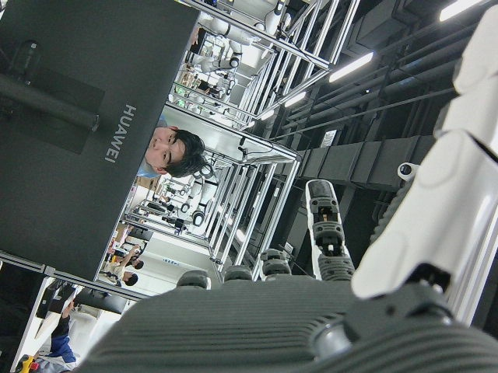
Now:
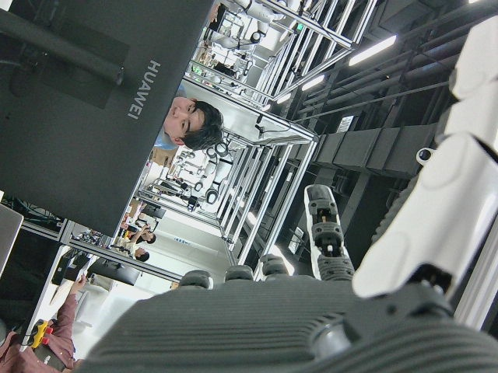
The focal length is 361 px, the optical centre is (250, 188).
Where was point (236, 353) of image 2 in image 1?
on the gripper
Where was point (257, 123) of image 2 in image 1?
[240, 146]
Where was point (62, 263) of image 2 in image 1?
[47, 295]
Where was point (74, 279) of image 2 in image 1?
[59, 311]
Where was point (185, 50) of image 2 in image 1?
[161, 93]
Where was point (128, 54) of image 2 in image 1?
[103, 99]
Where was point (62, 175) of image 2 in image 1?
[40, 221]
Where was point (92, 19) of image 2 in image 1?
[66, 67]
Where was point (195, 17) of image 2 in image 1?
[169, 61]
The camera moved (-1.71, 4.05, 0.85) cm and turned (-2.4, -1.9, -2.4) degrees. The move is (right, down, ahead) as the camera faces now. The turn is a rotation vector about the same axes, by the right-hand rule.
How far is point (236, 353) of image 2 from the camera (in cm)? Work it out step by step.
In image 1: it moves with the camera, so can't triangulate
Depth: about 9.9 cm
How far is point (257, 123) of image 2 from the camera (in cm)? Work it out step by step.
In image 1: (240, 146)
Lens distortion: small
With the camera's turn undone = (240, 146) rotated by (2.4, 1.9, 2.4) degrees = (254, 130)
Parallax in y = 130 - 123 = 7 px, too small to triangulate
Depth: about 226.0 cm
